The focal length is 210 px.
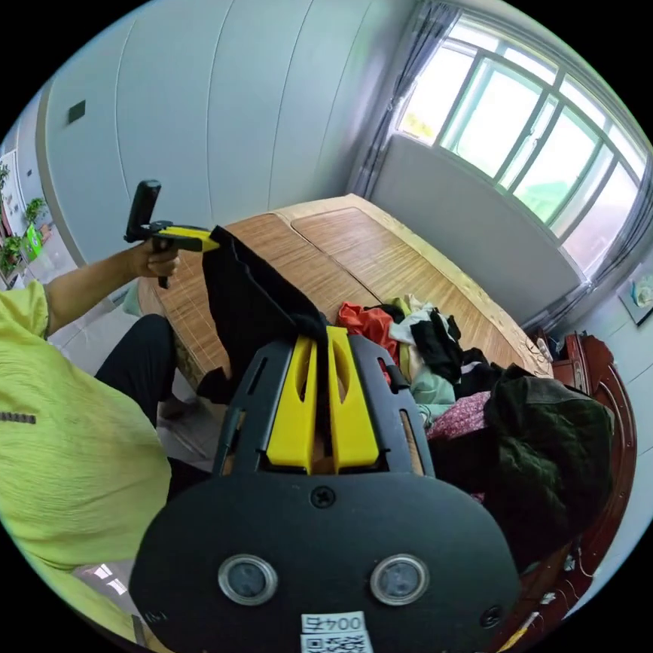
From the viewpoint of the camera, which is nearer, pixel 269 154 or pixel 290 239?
pixel 290 239

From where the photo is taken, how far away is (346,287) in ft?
4.022

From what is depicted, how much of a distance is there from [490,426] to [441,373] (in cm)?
38.6

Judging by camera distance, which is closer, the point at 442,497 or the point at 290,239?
the point at 442,497

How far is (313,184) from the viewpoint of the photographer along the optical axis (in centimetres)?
266.0

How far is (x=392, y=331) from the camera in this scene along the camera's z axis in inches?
37.27

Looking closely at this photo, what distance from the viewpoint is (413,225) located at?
2730 millimetres

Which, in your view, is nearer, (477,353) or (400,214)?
(477,353)

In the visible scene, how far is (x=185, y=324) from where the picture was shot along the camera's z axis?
84.9 centimetres

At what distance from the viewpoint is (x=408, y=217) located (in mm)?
2727

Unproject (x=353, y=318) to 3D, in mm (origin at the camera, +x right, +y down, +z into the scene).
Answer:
(129, -37, 1001)

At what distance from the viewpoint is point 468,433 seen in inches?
20.17

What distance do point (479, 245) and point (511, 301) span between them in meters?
0.857

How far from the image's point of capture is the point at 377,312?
1009mm

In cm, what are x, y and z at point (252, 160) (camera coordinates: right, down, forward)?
(-77.6, -175.9, 176.8)

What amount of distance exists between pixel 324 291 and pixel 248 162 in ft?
5.982

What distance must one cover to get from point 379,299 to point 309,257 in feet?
1.664

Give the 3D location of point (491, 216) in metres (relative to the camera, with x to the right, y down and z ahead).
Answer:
(2.073, -1.431, 1.976)

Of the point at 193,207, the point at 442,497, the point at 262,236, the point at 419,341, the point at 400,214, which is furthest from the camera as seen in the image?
the point at 400,214

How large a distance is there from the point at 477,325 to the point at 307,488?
1.833 meters

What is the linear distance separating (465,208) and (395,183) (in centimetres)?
107.1

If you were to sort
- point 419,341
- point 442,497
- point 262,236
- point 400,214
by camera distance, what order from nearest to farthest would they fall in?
point 442,497, point 419,341, point 262,236, point 400,214

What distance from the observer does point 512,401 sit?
17.76 inches
